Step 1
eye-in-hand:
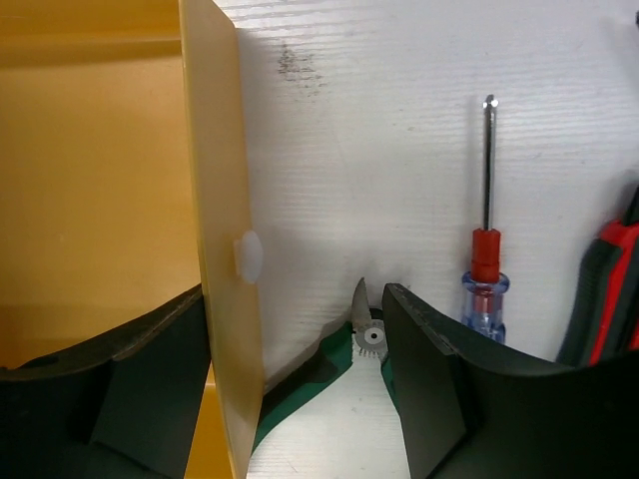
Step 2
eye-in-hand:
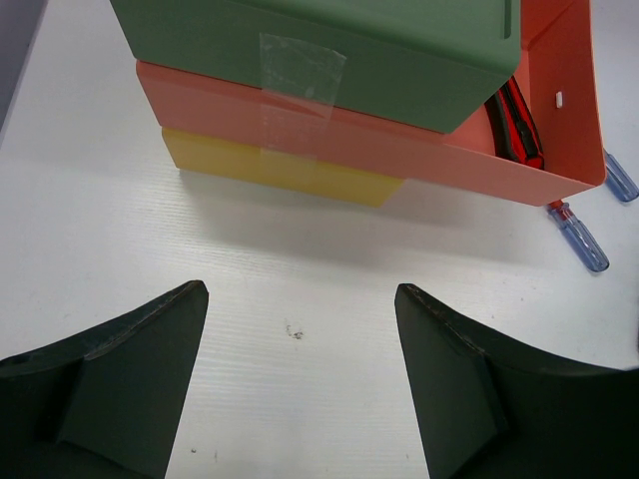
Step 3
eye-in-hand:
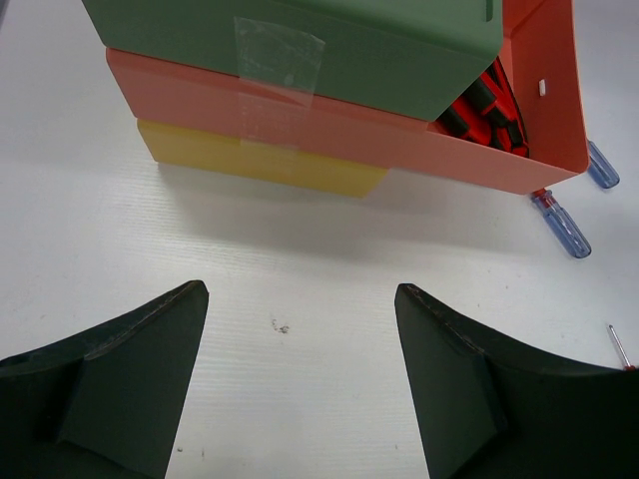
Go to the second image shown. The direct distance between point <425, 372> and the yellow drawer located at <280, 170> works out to 0.25 metres.
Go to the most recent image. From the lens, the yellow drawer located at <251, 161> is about 0.33 metres away.
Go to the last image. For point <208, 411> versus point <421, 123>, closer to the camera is point <421, 123>.
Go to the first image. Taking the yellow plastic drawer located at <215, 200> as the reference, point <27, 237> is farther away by 0.06 metres.
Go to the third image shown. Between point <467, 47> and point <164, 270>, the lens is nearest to point <467, 47>.
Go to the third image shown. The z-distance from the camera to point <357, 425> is 0.34 metres.
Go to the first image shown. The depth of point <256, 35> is 0.16 metres.
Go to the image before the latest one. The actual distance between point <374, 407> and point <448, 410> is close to 0.27 metres.
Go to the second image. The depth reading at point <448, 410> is 0.09 metres.
